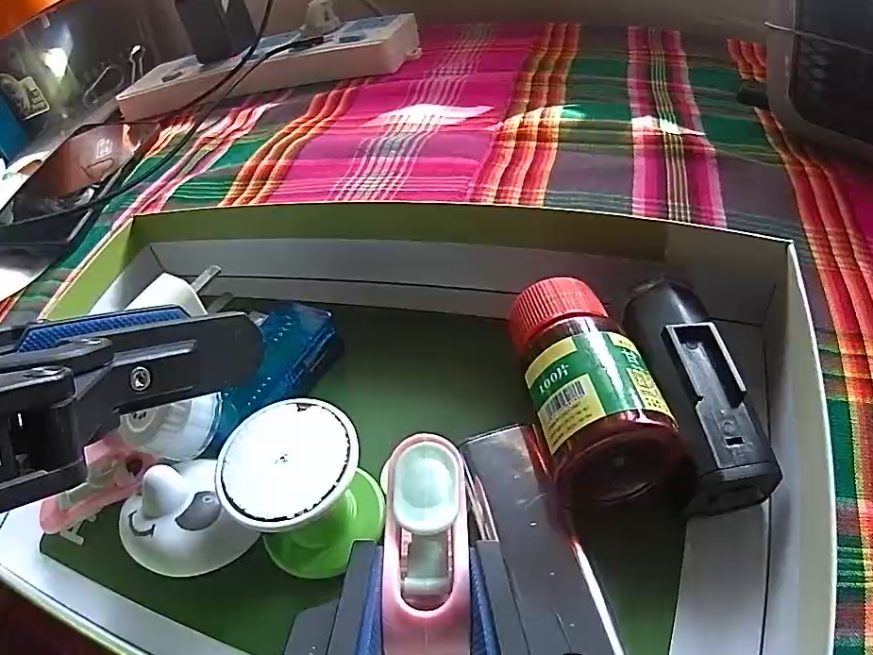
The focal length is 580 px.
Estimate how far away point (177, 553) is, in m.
0.129
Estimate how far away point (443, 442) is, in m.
0.129
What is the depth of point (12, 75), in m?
0.434
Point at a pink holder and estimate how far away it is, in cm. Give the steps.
Pixel: (425, 545)
Opposite edges: (382, 547), (467, 547)
Apparent size = 467 − 382 = 85 px
True size ≈ 1.7 cm
Distance = focal length × true size / apparent size = 580 × 1.7 / 85 = 11.6 cm
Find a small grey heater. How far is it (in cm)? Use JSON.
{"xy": [834, 64], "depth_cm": 18.5}
